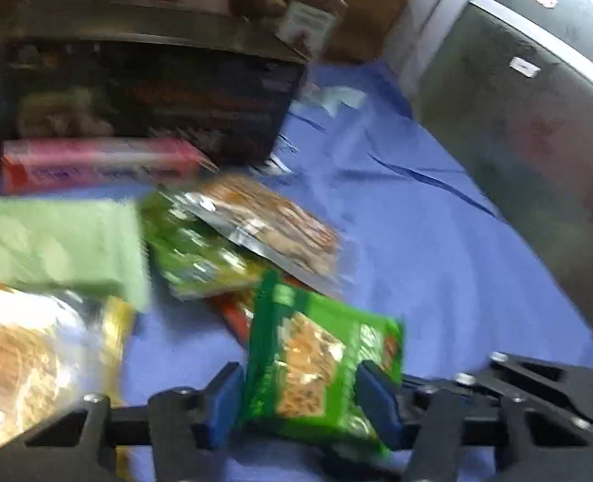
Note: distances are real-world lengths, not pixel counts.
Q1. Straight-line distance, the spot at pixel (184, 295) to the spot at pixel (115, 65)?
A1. Approx. 13.5 cm.

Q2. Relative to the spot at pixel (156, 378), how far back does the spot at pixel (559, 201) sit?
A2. Approx. 32.6 cm.

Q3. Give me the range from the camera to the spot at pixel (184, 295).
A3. Approx. 16.1 cm.

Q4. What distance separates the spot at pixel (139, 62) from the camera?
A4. Approx. 19.8 cm.

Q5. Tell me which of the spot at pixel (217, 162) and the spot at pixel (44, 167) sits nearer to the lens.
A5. The spot at pixel (44, 167).

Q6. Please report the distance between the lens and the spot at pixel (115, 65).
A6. Approx. 19.2 cm.

